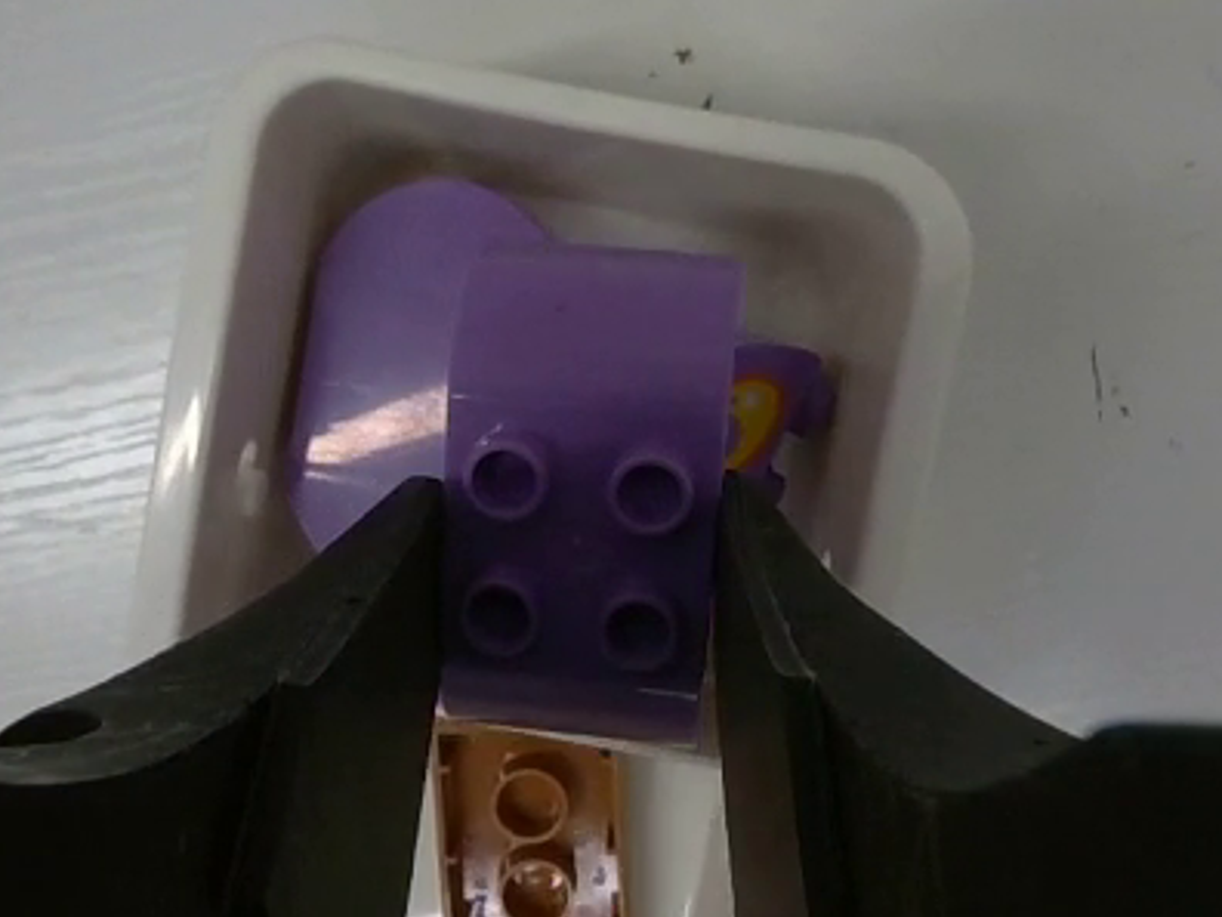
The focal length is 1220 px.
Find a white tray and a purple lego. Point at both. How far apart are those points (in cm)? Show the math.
White tray: at (850, 236), depth ≈ 18.1 cm
Purple lego: at (587, 368), depth ≈ 13.5 cm
Difference in the image plane ≈ 4.2 cm
Depth difference = 18.1 − 13.5 = 4.6 cm
Straight-line distance = √(difference in the image plane² + depth difference²) = √(4.2² + 4.6²) = 6.2 cm
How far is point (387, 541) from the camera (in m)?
0.118
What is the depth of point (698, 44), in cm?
21.4
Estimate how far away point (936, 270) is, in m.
0.156
